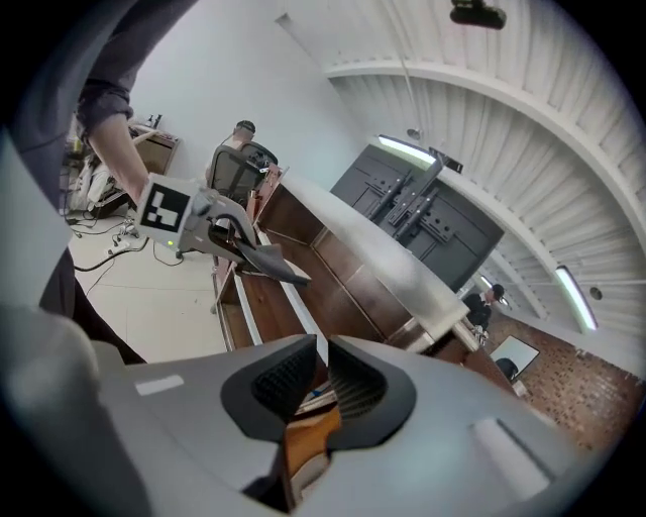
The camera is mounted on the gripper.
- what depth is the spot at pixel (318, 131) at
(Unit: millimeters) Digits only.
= 2135
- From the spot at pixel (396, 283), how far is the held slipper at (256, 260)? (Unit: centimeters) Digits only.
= 24.9
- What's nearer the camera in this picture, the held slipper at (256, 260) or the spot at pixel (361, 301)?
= held slipper at (256, 260)
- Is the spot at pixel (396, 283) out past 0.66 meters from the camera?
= No
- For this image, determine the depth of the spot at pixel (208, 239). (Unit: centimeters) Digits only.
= 20.7
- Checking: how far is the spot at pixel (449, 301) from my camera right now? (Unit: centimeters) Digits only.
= 20.4
